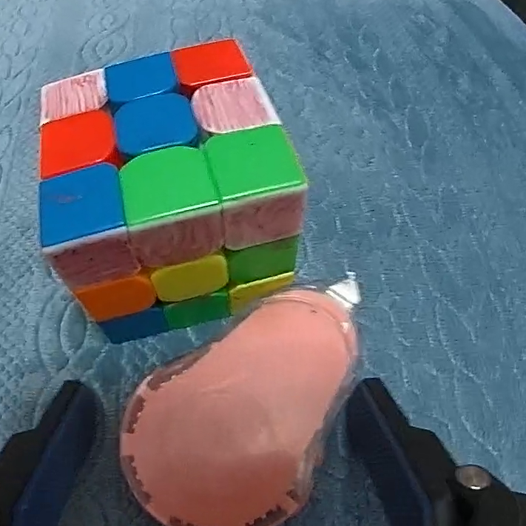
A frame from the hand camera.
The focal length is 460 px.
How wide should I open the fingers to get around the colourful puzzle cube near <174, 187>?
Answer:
about 5.4 cm
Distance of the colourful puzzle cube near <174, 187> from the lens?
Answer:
about 8.9 cm
